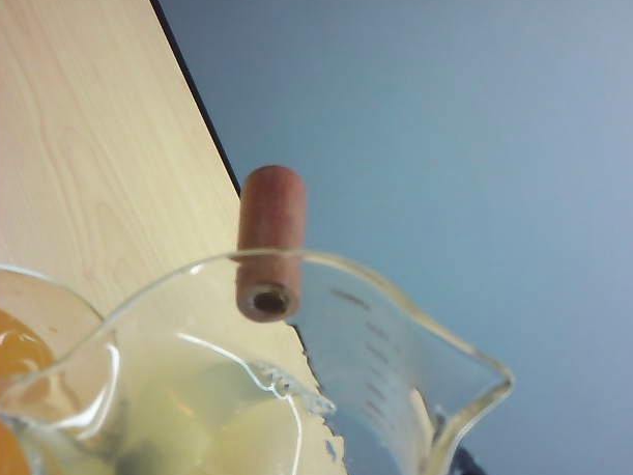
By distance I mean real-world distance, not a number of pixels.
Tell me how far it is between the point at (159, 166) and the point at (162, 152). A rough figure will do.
2 cm.
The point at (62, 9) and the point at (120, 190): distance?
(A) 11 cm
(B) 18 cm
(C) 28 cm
B
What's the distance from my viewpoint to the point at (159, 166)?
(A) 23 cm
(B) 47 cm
B
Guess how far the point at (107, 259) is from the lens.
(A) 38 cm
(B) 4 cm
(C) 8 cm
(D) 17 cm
A
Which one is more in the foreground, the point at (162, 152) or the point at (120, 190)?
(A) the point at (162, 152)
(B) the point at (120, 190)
B
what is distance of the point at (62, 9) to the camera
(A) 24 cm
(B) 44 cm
B
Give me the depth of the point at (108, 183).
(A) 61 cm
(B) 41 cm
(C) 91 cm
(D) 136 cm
B
